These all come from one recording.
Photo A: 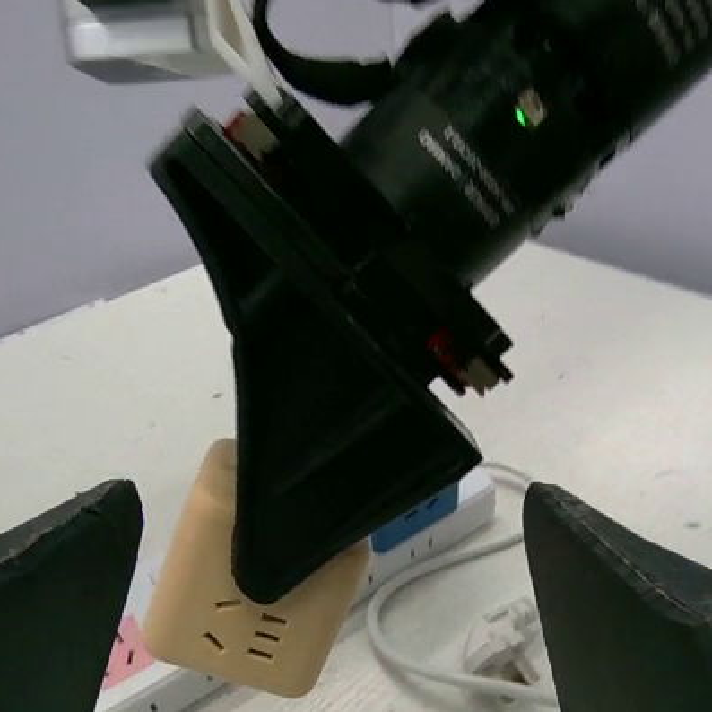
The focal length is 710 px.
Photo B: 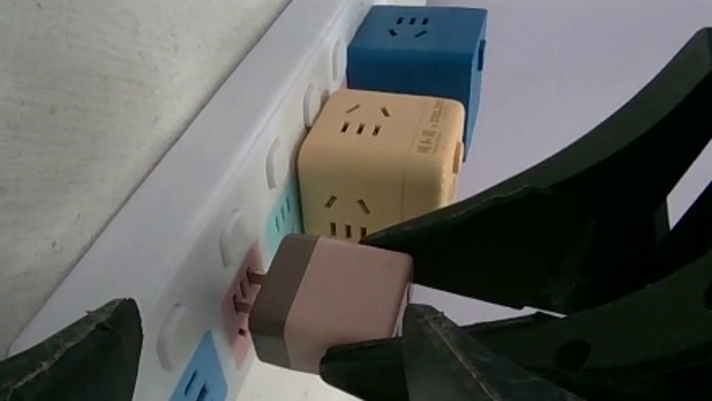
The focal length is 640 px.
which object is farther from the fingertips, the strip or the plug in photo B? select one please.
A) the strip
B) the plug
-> A
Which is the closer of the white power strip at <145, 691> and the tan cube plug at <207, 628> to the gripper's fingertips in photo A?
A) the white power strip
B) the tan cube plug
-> B
